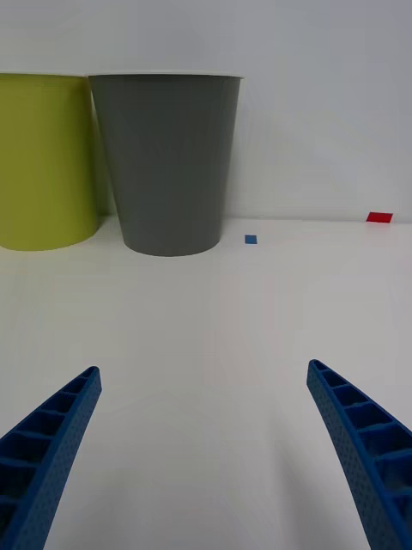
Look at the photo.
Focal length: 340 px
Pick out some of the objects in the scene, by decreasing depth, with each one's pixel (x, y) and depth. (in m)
- red tape piece: [372, 216], 0.632 m
- blue square sticker: [250, 239], 0.548 m
- yellow-green bin: [47, 197], 0.466 m
- dark gray bin: [167, 139], 0.397 m

